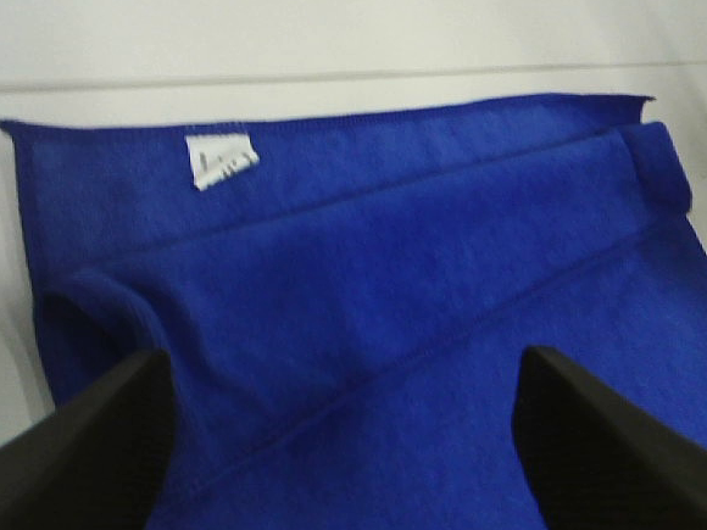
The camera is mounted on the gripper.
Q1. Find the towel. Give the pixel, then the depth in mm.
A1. x=418, y=333, 244 millimetres

